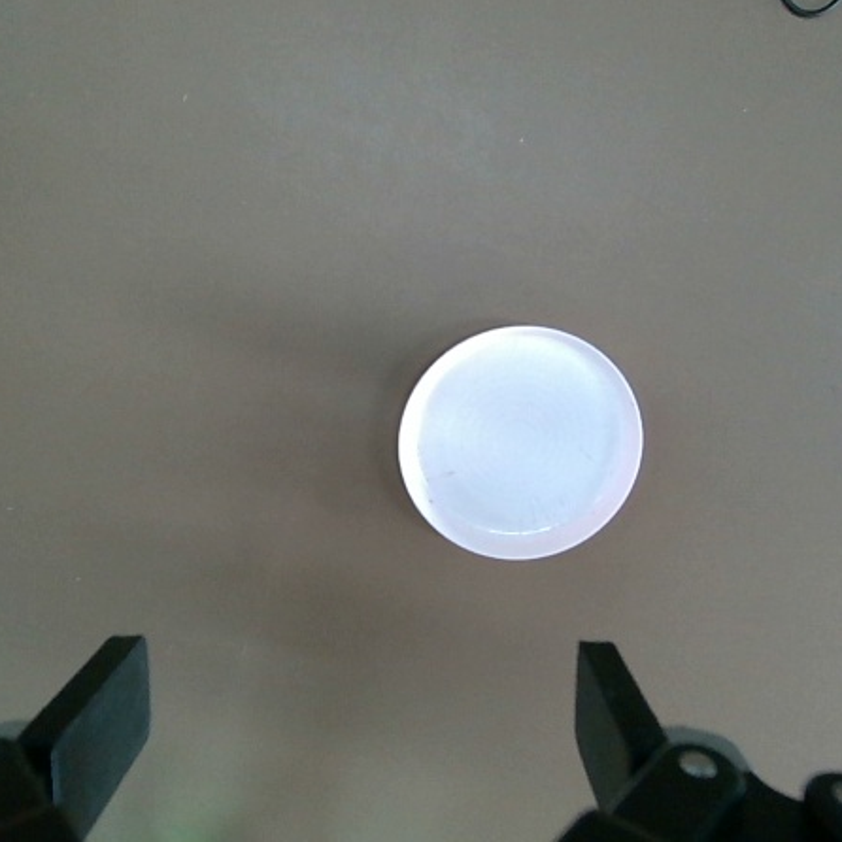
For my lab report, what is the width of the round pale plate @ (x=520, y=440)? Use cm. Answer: ~18.4 centimeters
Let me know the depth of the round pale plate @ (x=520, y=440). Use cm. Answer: ~56.6 centimeters
